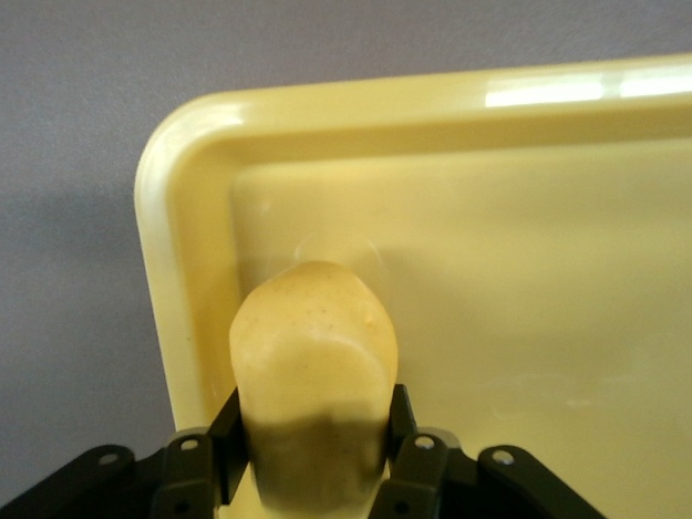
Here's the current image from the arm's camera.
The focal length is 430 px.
how far between the small oblong yellow-orange potato seen at <313, 380> and pixel <549, 194>
(Unit: centimeters) Answer: Around 12.3 centimeters
how far away is the small oblong yellow-orange potato seen at <313, 380> from the camera in this shot
(Unit: centimeters) Answer: Around 12.6 centimeters
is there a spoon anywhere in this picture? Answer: no, there's no spoon in view.
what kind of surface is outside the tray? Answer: it's a plain, grey surface.
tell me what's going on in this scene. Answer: a black gripper has its two fingers on either side of a smooth, oblong yellowish object that looks like a potato or a piece of fruit. behind it is a shiny yellow tray with rounded corners, and a plain grey surface shows around the tray's edge.
What depth would a depth sensor at the camera report for pixel <103, 89> in centimeters? Answer: Around 18.2 centimeters
Quick one: depth of pixel <549, 194> in centimeters? Answer: Around 17.6 centimeters
